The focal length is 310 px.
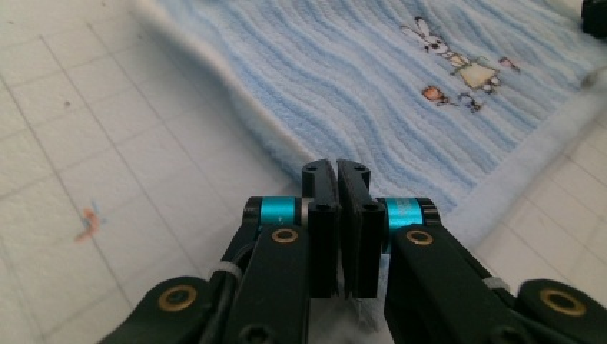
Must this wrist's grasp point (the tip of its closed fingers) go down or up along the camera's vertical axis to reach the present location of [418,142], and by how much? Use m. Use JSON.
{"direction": "up", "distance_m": 0.021}

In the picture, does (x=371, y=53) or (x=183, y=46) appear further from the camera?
(x=371, y=53)

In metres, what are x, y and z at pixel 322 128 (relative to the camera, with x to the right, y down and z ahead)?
(0.008, -0.019, 0.135)

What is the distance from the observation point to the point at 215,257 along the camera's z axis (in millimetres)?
101

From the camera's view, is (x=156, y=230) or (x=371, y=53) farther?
(x=371, y=53)

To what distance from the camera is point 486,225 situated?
0.122 meters

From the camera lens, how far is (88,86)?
0.422 feet

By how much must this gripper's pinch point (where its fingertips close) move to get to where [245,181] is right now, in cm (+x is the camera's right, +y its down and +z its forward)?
(-3.1, -0.4, 0.3)

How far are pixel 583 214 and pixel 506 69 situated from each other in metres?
0.089

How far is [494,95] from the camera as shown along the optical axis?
16.3 centimetres

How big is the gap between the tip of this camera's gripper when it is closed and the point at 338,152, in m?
0.022

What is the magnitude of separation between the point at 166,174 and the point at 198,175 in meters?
0.011

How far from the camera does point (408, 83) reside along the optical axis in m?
0.159

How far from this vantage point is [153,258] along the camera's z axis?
0.321 ft

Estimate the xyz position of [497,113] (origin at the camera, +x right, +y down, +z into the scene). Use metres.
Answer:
(0.098, -0.029, 0.157)

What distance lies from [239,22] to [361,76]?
0.072 meters

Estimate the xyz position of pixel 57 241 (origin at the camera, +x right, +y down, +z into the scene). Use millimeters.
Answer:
(-77, 22, 96)

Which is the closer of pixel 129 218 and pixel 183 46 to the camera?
pixel 129 218

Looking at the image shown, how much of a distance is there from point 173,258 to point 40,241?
0.041 metres

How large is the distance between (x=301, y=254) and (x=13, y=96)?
0.135 meters

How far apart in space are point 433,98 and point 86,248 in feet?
0.515

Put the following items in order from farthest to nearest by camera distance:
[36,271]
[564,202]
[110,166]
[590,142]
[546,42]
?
[546,42] → [590,142] → [564,202] → [110,166] → [36,271]

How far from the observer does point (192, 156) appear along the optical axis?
119 mm

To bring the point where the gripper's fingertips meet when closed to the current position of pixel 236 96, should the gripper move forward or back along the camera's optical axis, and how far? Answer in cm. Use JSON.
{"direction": "forward", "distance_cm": 2.1}

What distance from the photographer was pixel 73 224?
99mm

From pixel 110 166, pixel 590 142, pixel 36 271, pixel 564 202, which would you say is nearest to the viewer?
pixel 36 271

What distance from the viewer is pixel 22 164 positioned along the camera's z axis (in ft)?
0.352
